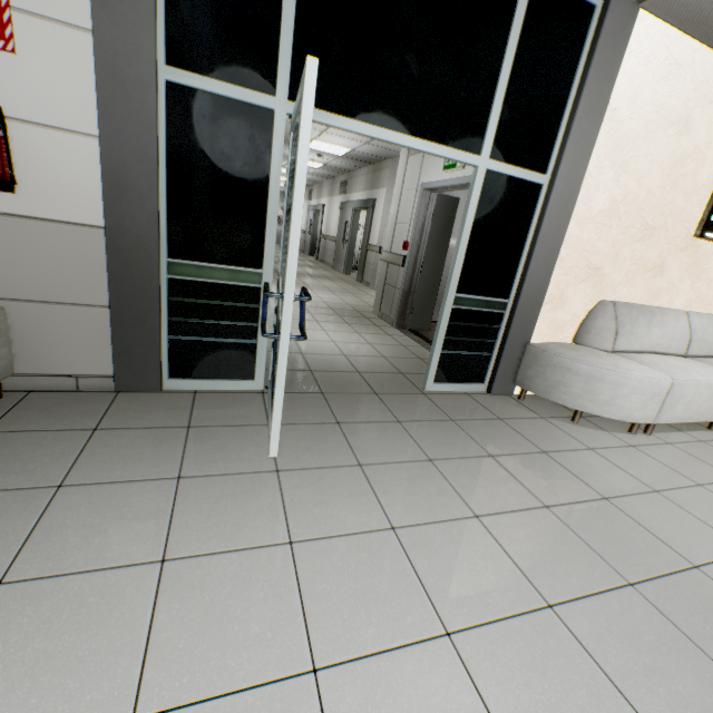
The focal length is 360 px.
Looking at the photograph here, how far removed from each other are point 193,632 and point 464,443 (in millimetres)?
1994

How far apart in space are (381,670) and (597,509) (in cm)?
169

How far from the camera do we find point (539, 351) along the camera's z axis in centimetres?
341

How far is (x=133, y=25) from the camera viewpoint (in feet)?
6.32

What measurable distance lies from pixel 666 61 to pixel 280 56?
10.6ft

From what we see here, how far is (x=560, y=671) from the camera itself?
1249 mm

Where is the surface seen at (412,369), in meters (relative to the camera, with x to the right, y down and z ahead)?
(0.64, 0.15, 4.04)

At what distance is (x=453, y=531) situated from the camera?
1.79 m

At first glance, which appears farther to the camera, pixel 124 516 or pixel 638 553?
pixel 638 553

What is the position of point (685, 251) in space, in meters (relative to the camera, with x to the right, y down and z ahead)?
(3.57, -1.14, 3.87)

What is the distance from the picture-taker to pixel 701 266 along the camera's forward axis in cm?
403

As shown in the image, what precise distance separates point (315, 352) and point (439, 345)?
56.2 inches

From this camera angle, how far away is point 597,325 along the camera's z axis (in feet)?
11.7

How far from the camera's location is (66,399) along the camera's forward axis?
2.35 m

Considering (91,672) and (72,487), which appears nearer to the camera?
(91,672)

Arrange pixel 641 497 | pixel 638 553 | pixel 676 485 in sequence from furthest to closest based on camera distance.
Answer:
pixel 676 485, pixel 641 497, pixel 638 553

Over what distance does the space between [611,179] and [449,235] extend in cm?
242

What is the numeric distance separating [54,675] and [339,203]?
13936 millimetres

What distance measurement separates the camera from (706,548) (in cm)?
197

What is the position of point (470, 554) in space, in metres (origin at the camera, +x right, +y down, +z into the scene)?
(0.54, 0.93, 1.67)

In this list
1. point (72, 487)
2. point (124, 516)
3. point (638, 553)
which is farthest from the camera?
point (638, 553)

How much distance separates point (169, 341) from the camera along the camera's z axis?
103 inches

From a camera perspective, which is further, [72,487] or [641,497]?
[641,497]
